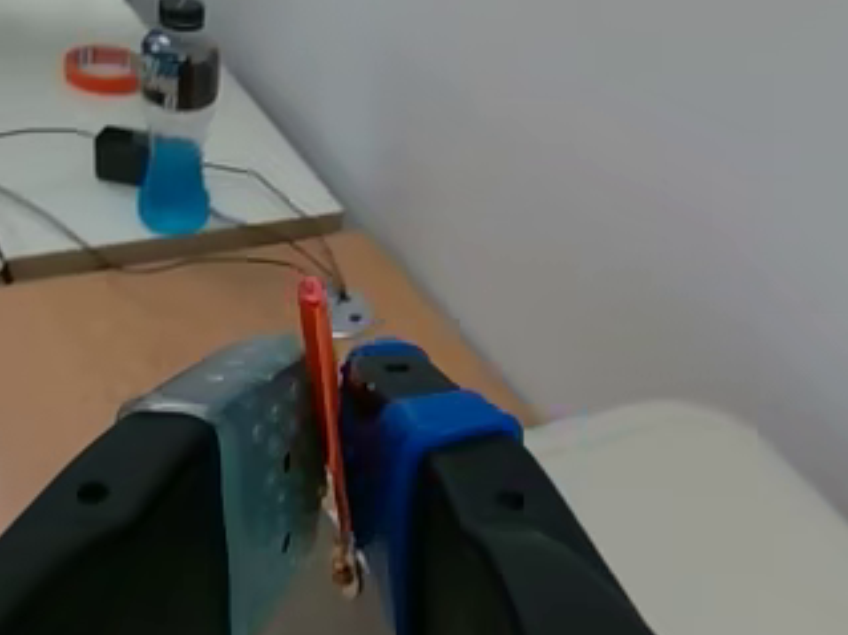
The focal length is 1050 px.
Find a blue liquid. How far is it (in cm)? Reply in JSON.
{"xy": [171, 195], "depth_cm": 100.8}
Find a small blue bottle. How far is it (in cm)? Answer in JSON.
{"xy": [179, 54], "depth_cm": 90.0}
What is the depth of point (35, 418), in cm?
80.9
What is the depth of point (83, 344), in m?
0.884
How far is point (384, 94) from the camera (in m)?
1.013
